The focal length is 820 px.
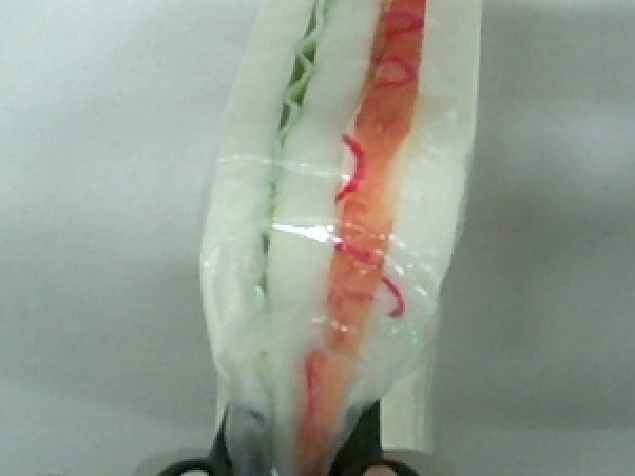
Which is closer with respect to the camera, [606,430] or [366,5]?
[366,5]

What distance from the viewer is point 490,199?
0.251 meters

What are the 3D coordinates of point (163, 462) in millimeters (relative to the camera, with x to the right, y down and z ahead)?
(-54, 78, 302)

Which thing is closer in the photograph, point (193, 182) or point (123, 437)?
point (193, 182)

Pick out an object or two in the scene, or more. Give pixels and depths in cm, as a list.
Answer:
- sandwich (349,207): 13.8 cm

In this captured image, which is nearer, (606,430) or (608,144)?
(608,144)

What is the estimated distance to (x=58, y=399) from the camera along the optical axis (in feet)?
0.966

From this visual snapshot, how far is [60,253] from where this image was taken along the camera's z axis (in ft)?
0.888

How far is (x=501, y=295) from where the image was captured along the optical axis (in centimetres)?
26.4

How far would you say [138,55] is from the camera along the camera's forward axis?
24.1 centimetres

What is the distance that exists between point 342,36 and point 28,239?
0.152 meters

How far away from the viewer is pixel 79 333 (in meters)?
0.283

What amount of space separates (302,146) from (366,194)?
1.5 cm

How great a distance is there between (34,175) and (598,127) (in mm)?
174

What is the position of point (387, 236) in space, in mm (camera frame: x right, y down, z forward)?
(12, 0, 137)

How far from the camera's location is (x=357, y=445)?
0.436 ft

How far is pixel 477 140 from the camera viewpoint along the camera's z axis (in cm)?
24.3

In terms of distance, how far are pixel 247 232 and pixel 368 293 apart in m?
0.023
